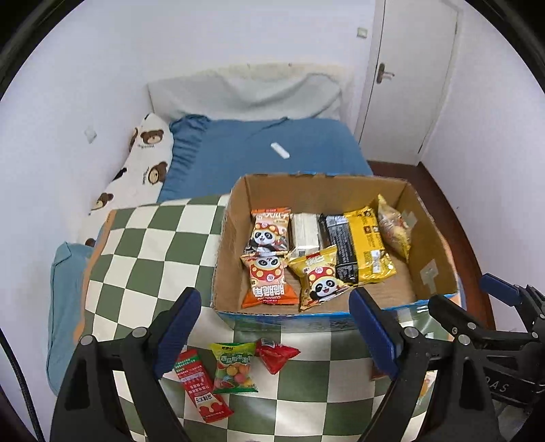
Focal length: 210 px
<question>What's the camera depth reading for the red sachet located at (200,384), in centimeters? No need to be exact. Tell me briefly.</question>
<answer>25 cm, roughly.</answer>
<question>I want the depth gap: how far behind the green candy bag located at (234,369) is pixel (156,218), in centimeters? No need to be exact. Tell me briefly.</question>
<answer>Just about 17 cm.</answer>
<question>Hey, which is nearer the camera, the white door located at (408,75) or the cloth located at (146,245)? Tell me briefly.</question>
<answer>The cloth, I think.</answer>
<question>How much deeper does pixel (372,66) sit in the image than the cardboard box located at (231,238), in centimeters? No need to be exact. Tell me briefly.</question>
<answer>Pixel (372,66) is farther by 78 cm.</answer>
